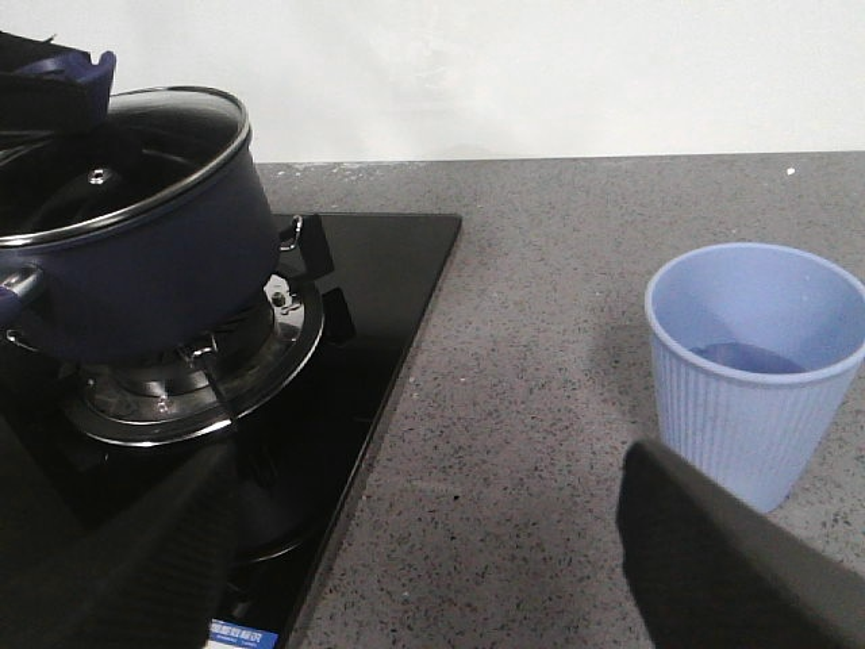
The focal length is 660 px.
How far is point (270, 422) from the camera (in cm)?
39.5
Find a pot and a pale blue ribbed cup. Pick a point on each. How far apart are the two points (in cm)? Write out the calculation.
Pot: at (139, 237), depth ≈ 31.9 cm
Pale blue ribbed cup: at (758, 323), depth ≈ 30.4 cm
Difference across the image ≈ 29.0 cm
Depth difference = 31.9 - 30.4 = 1.5 cm
Distance = √(difference across the image² + depth difference²) = √(29.0² + 1.5²) = 29.0 cm
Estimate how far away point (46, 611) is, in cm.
6.8
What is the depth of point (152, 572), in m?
0.081
